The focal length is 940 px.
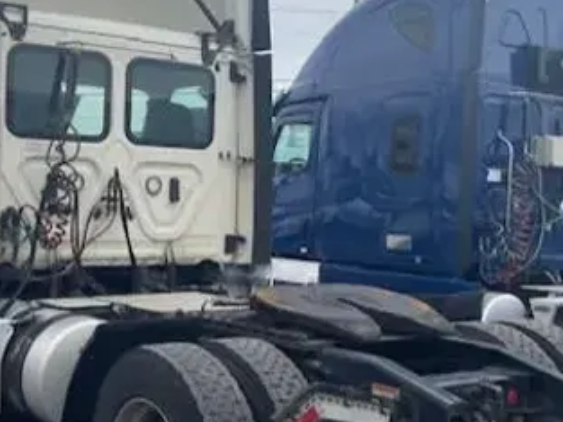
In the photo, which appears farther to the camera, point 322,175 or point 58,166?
point 322,175

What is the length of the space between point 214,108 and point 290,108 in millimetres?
2535

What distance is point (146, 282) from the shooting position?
5959mm

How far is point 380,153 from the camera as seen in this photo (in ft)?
25.4

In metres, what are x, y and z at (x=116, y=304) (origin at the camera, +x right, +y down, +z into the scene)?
(-0.89, 0.50, 5.02)

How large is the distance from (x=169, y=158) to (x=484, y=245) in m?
2.60

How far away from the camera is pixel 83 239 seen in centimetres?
566

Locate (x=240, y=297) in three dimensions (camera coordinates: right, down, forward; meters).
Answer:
(-0.24, 0.50, 5.47)

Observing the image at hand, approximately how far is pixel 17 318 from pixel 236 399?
2.01m

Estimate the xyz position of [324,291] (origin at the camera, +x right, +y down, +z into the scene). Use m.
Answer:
(0.19, 0.37, 4.41)

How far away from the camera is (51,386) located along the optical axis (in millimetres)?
4519

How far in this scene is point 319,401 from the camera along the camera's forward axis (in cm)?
319

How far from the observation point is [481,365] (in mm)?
4120

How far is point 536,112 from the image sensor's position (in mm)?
7482

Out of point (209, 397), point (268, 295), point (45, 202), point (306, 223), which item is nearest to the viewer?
point (209, 397)

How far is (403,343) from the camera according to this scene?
412 centimetres

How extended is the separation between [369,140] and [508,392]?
4.12m

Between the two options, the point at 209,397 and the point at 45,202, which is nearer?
the point at 209,397

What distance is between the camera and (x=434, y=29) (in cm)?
740

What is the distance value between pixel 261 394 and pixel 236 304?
1.55 metres

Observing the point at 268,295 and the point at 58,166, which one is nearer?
the point at 268,295

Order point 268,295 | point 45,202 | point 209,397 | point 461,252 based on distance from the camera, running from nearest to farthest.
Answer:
1. point 209,397
2. point 268,295
3. point 45,202
4. point 461,252

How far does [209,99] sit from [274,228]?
2.70 m
